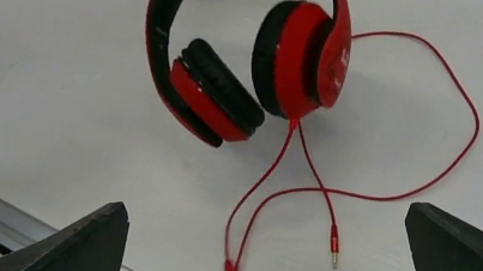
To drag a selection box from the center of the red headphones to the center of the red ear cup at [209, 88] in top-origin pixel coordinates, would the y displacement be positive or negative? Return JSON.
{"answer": "positive"}

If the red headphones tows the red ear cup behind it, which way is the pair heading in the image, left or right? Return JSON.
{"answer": "right"}

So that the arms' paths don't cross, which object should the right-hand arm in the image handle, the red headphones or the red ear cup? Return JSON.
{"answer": "the red headphones"}

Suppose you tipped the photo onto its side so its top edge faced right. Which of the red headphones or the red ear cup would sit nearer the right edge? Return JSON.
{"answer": "the red headphones"}

